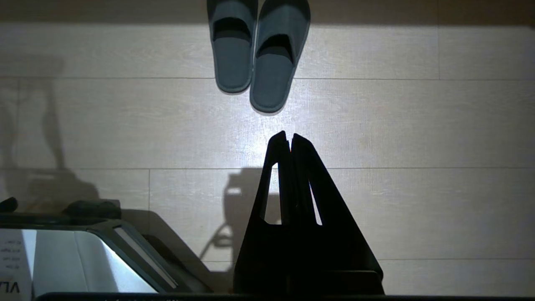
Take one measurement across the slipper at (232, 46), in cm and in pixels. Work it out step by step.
True size ~ 8.7 cm
Edge pixels: (212, 46), (253, 46)
Size in pixels = 253 - 212 = 41 px
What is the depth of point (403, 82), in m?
0.590
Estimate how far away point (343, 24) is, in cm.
59.3
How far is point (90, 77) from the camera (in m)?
0.578
